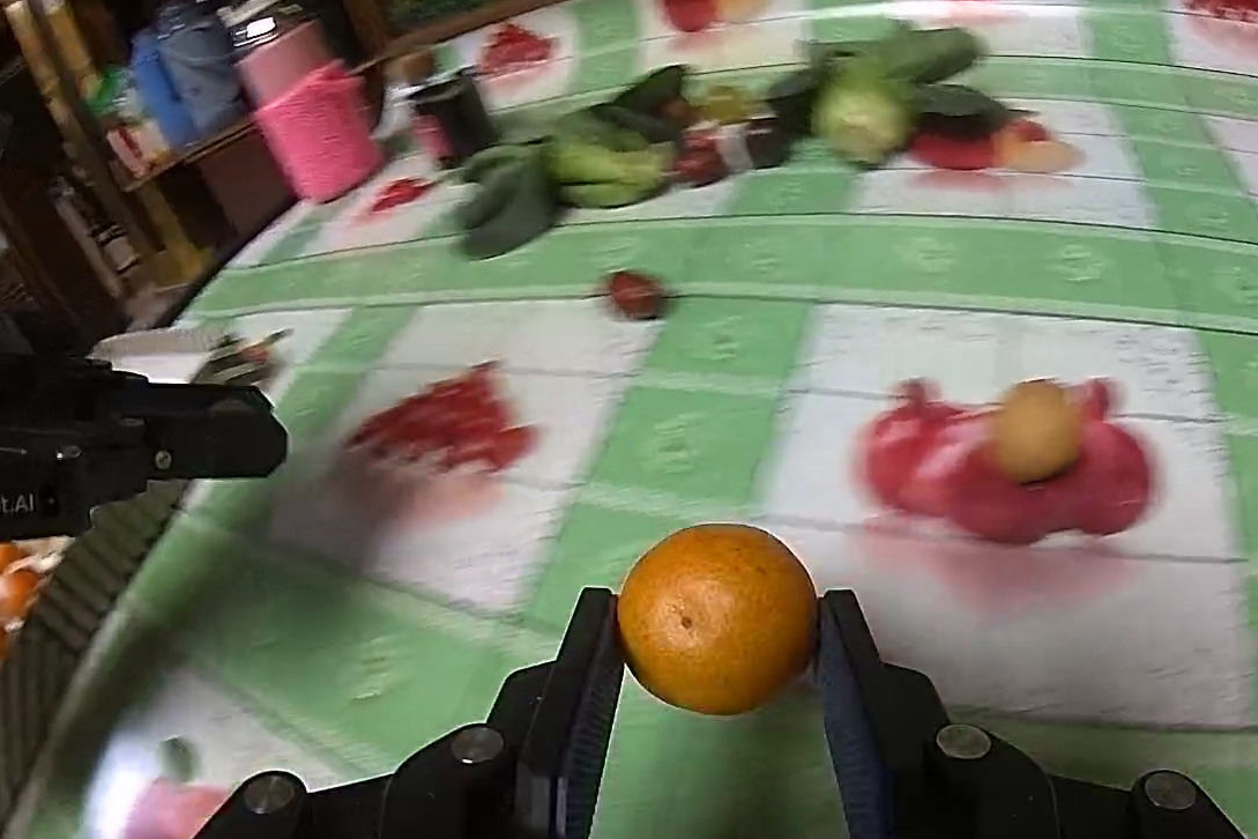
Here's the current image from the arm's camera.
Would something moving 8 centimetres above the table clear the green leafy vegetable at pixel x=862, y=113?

Yep.

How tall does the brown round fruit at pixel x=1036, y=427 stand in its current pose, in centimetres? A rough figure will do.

Its top is 2 centimetres up.

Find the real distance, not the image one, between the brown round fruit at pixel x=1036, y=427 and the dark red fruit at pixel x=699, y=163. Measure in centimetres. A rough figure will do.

Looks like 23 centimetres.

